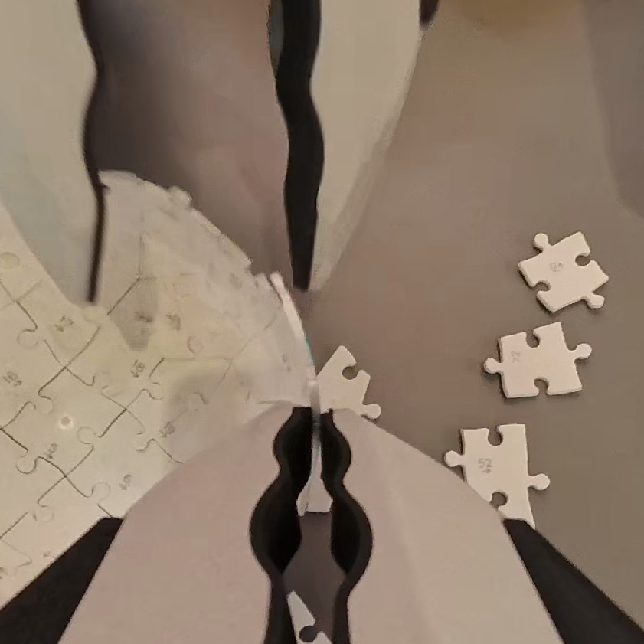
1. I'm trying to figure out how much farther back the grey bench at (499, 143) is than the surface at (478, 310). Any idea (m)? Reply in plain English.
The camera's distance to the grey bench at (499, 143) is greater than its distance to the surface at (478, 310) by 0.044 m.
2. Compute the norm of the vector from the surface at (238, 211) to the grey bench at (499, 143). (Unit: m) Reply in plain English.
A string stretched from the surface at (238, 211) to the grey bench at (499, 143) would measure 0.116 m.
3. How far is the surface at (238, 211) from where the picture was taken (m)? Reply in plain English.
From the viewpoint of this photo, the surface at (238, 211) is 0.265 m away.
4. how far away is the surface at (436, 387) from the camera in this shot
(Unit: m) Reply in plain English.
Measured from the camera, the surface at (436, 387) is 0.228 m away.
5. What depth does the camera see the surface at (485, 29) at (m)? Reply in plain English.
The camera is separated from the surface at (485, 29) by 0.324 m.
